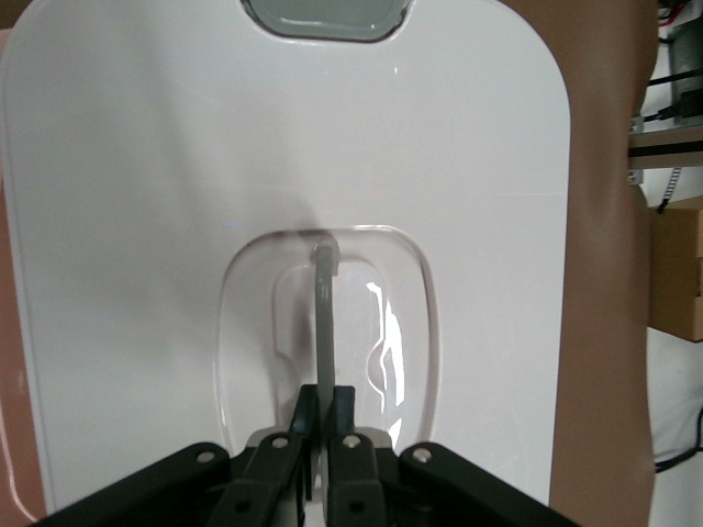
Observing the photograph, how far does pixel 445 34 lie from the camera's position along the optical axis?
0.740ft

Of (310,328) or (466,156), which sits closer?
(310,328)

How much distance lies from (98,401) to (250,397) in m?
0.069

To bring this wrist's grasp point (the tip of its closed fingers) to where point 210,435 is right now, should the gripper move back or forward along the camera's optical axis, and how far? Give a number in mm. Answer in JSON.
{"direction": "forward", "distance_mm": 47}

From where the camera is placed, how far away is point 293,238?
0.695 feet

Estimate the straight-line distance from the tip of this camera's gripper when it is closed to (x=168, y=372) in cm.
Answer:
9.0

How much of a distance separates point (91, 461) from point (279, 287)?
0.117m

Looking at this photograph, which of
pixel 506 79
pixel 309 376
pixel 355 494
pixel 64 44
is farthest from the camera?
pixel 506 79

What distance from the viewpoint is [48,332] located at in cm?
18.3

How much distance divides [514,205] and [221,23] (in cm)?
18.4

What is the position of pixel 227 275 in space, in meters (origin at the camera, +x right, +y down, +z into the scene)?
(-0.061, 0.003, 0.205)

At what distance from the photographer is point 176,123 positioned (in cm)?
18.6

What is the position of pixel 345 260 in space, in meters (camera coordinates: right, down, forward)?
(-0.005, -0.004, 0.220)

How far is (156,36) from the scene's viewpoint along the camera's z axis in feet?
0.577

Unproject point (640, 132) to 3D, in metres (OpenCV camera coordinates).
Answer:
(0.335, -0.159, 0.494)

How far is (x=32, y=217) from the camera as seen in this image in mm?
172

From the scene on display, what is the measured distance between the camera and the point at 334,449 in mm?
116

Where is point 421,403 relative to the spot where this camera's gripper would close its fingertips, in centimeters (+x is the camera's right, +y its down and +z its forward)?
(4.9, 1.6, 8.2)

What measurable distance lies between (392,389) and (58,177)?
0.187 metres

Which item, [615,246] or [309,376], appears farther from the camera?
[615,246]

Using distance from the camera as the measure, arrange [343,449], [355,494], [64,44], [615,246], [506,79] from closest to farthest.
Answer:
1. [355,494]
2. [343,449]
3. [64,44]
4. [506,79]
5. [615,246]

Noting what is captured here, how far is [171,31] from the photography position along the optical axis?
178 millimetres

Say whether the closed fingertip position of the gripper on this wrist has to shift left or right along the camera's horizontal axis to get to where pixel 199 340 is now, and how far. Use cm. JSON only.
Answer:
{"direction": "left", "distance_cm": 6.5}

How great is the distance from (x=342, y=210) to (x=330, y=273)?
0.164 ft

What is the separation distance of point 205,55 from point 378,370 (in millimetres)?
175

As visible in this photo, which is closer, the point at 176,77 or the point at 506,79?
the point at 176,77

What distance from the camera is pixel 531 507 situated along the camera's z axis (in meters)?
0.092
